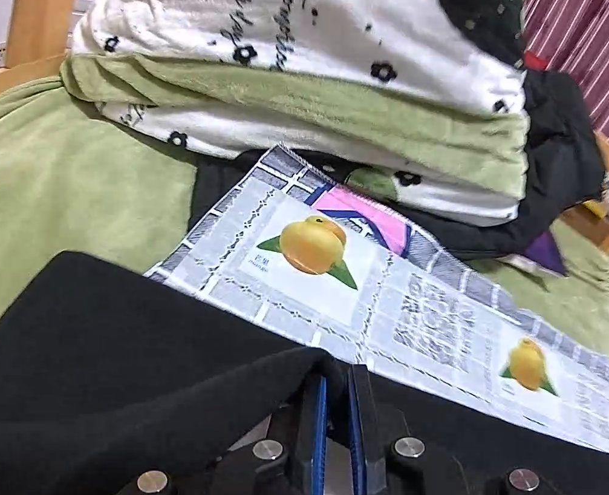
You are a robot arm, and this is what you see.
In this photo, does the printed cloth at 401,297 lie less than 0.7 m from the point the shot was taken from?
yep
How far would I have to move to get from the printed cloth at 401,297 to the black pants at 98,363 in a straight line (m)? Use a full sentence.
The vector from the printed cloth at 401,297 to the black pants at 98,363 has a length of 0.244 m.
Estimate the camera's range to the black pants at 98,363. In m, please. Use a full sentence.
Along the camera's viewing axis, the black pants at 98,363 is 0.179 m out.
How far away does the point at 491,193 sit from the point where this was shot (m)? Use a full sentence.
The estimated depth of the point at 491,193 from the camera is 0.384 m.
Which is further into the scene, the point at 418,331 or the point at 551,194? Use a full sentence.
Between the point at 418,331 and the point at 551,194, the object deeper in the scene is the point at 551,194.
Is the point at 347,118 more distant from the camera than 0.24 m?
yep
